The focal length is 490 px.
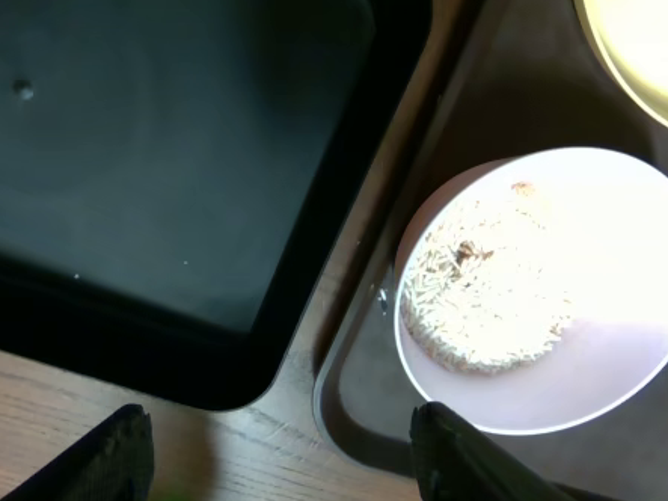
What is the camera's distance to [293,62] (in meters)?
0.20

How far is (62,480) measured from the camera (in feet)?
0.20

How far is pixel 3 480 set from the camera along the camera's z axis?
9.60 inches

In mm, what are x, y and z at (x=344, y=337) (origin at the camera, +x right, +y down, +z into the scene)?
(4, 42, 238)

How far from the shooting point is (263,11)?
19.1 centimetres

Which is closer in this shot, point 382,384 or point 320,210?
point 320,210

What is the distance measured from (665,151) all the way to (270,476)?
0.823 ft

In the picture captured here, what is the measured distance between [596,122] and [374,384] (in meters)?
0.16

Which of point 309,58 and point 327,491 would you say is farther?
point 327,491

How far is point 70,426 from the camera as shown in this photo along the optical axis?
239 millimetres

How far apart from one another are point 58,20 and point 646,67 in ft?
0.79

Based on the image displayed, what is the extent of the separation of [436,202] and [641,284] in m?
0.10

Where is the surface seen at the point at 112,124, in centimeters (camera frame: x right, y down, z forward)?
(-9.2, -5.3, 19.5)

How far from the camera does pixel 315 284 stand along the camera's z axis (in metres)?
0.19

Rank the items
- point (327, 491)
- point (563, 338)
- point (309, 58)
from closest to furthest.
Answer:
point (309, 58) < point (563, 338) < point (327, 491)

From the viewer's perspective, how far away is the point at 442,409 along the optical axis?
0.09 metres

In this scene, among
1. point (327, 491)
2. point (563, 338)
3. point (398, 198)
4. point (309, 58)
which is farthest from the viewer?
point (327, 491)

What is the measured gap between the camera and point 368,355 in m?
0.25

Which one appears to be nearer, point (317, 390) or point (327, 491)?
point (317, 390)

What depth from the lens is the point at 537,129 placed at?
0.22 meters

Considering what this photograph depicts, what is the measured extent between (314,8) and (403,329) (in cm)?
13.7

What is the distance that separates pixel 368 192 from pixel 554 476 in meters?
0.20

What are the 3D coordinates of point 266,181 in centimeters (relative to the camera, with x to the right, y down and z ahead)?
(-3.0, -3.0, 21.3)
